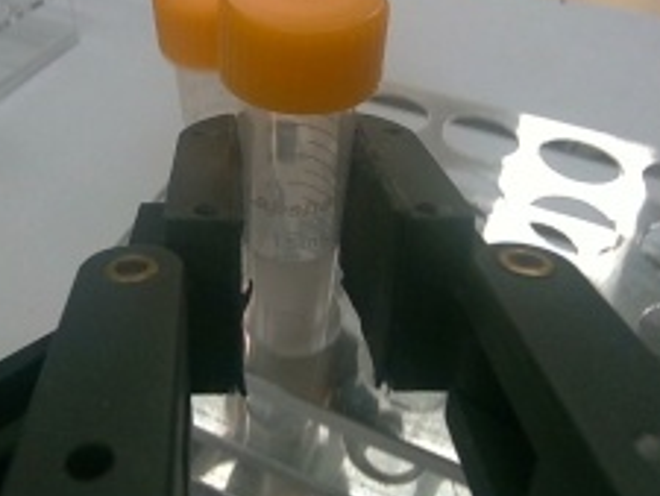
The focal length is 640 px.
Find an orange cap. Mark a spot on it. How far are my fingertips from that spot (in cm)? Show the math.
Where the fingertips would meet: pixel (296, 213), depth: about 11.2 cm
Orange cap: pixel (303, 16), depth: about 7.1 cm
Forward = object depth - fingertip depth = 7.1 - 11.2 = -4.1 cm
Right of the fingertips: about -0.2 cm
Down from the fingertips: about -2.4 cm
Distance = sqrt(forward^2 + right^2 + down^2) = sqrt((-4.1)^2 + (-0.2)^2 + (-2.4)^2) = 4.8 cm
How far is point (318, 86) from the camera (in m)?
0.07
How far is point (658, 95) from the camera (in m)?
0.30
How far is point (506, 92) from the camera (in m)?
0.30
